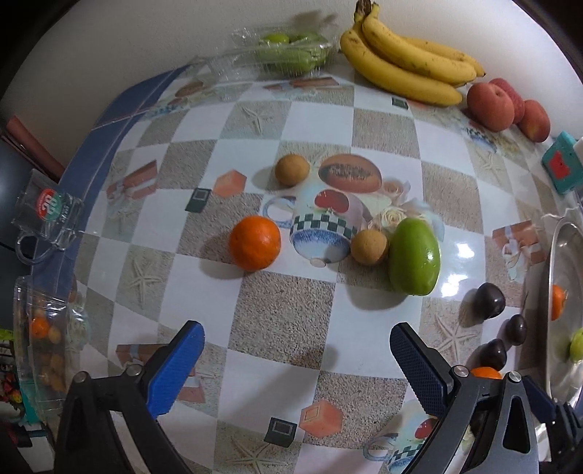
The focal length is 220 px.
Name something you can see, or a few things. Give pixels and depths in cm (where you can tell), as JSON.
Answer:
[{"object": "green mango", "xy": [414, 256], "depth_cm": 12.0}, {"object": "tangerine", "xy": [255, 243], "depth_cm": 13.5}, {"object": "glass mug", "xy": [47, 215]}]

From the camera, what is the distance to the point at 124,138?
0.739 ft

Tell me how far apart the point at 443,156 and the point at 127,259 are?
0.328 metres

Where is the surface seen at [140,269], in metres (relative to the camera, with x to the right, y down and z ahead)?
(-0.143, 0.011, 0.171)

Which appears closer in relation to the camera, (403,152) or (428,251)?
(428,251)

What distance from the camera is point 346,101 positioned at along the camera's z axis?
19.8 cm

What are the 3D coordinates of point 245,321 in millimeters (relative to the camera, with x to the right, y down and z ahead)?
(-35, 46, 151)

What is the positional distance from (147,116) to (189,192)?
0.674 feet

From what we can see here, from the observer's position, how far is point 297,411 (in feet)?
0.425

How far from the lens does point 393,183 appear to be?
0.168 meters

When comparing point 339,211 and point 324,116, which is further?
point 324,116

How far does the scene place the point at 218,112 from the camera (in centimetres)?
21.0

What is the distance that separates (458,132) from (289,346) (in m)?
0.282

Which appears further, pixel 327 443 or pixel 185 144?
pixel 185 144

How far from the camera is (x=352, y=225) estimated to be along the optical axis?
0.163 metres

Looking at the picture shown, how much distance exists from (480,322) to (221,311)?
0.206 meters

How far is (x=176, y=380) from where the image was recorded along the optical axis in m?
0.074

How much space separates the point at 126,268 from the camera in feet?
0.568
